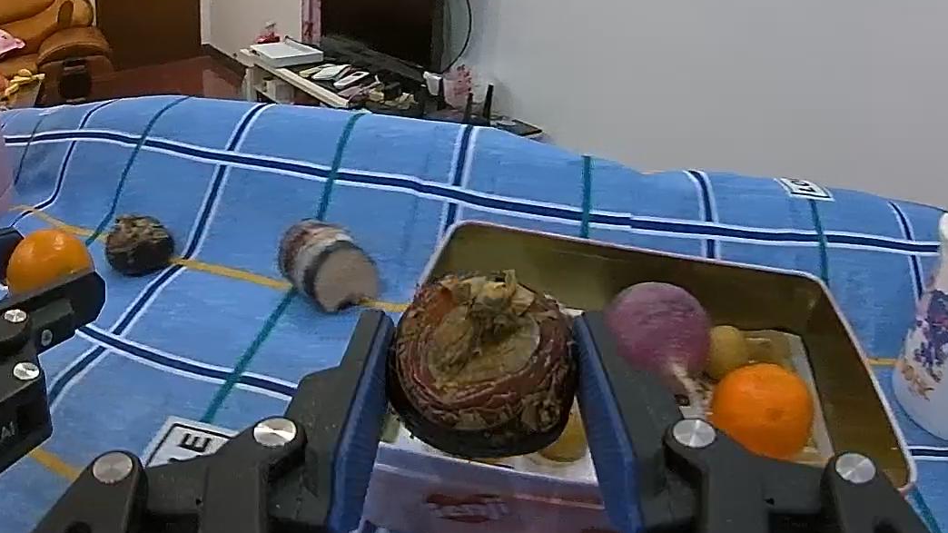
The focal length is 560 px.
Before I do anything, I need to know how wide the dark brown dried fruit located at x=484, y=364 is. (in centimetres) Approximately 4 cm.
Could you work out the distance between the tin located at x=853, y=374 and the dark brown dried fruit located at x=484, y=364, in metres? My estimate is 0.20 m.
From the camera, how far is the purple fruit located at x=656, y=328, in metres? 0.22 m from the camera.
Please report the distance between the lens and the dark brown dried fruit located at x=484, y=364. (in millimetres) About 103 mm.
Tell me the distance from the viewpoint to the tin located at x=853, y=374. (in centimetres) It's 20 cm away.
